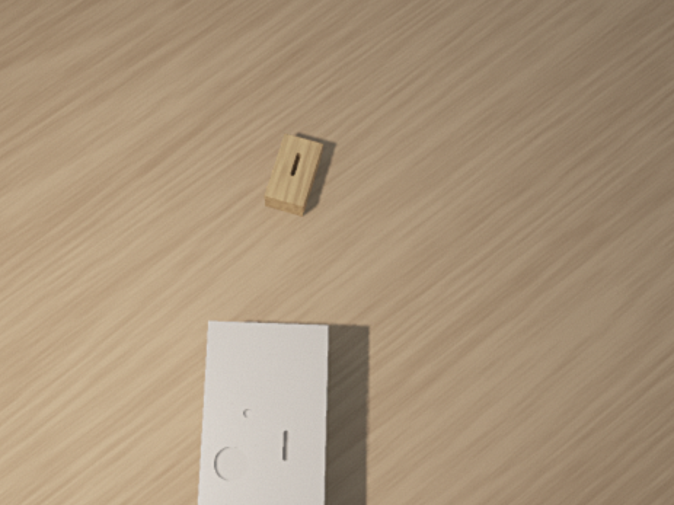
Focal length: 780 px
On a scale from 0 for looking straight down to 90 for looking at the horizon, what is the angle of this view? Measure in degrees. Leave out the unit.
17

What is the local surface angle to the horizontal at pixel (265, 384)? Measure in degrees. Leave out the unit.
0

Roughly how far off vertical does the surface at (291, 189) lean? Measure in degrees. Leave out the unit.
90

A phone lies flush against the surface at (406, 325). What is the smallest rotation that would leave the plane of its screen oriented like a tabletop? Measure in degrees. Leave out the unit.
0

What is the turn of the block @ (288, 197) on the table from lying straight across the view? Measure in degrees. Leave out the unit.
74

